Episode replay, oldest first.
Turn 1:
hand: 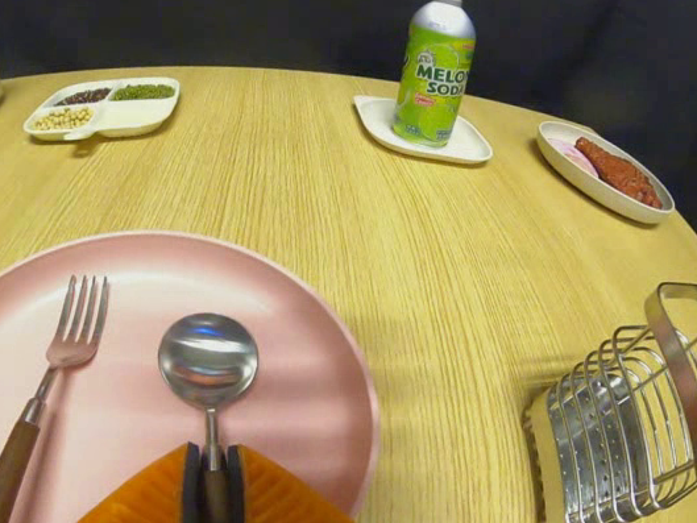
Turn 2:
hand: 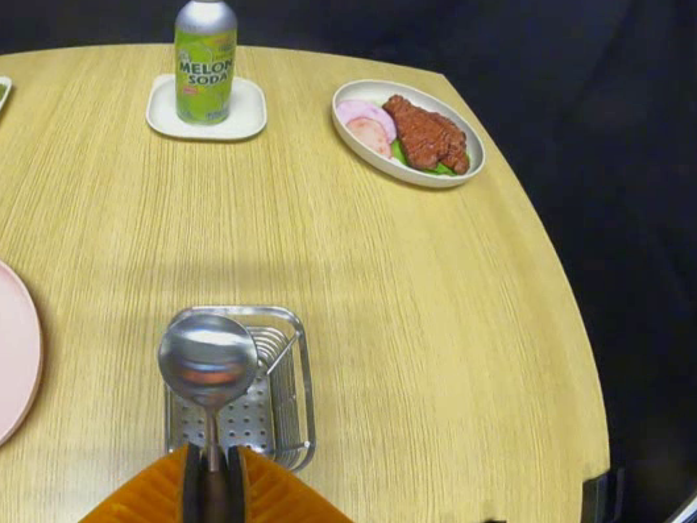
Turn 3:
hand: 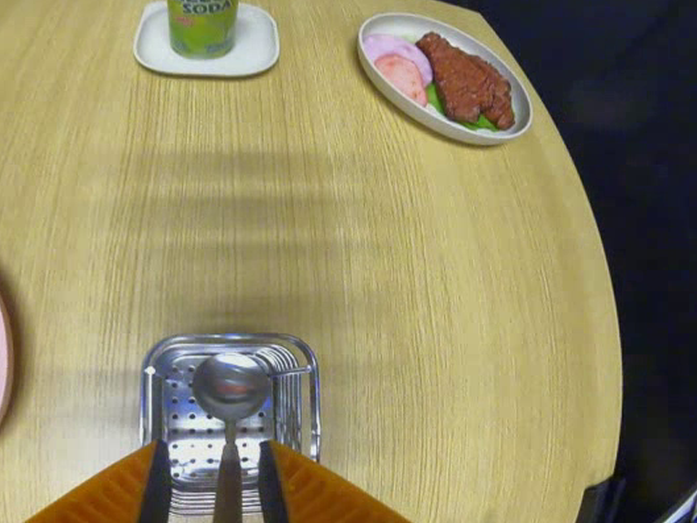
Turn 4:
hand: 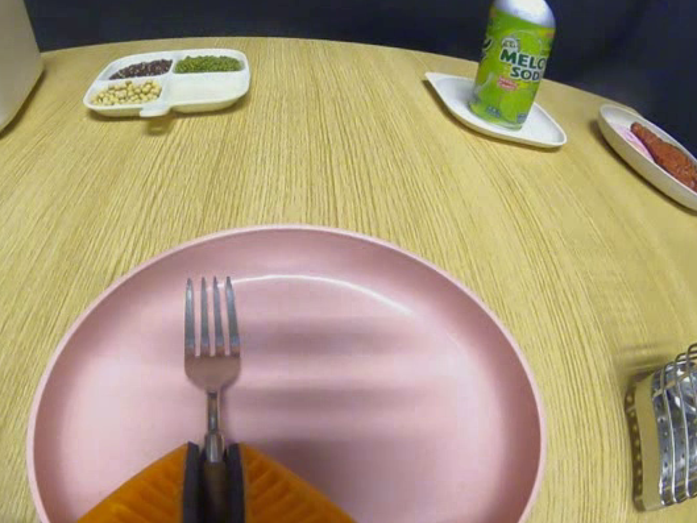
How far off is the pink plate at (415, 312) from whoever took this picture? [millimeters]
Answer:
211 mm
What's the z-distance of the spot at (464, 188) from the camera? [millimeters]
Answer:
321 mm
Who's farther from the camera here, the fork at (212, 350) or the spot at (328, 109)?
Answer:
the spot at (328, 109)
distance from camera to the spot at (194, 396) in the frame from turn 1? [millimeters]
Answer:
164 mm
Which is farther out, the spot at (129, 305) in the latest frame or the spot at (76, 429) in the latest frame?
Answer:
the spot at (129, 305) in the latest frame
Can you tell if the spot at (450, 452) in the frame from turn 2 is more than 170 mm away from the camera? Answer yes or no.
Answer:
yes
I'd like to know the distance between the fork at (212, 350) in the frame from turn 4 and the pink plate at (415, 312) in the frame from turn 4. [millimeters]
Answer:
99 mm
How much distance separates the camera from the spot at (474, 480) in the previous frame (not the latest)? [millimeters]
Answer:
276 mm
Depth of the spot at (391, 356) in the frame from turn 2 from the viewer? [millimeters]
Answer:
341 mm
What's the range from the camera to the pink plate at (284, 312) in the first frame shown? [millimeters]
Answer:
209 mm
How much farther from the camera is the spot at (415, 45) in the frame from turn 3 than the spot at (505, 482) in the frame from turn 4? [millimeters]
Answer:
272 mm
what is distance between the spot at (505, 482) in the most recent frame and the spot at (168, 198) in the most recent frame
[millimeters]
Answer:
267 mm
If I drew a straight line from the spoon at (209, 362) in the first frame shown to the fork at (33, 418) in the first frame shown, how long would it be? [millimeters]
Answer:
79 mm
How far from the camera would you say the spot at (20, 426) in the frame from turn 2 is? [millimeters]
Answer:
217 mm
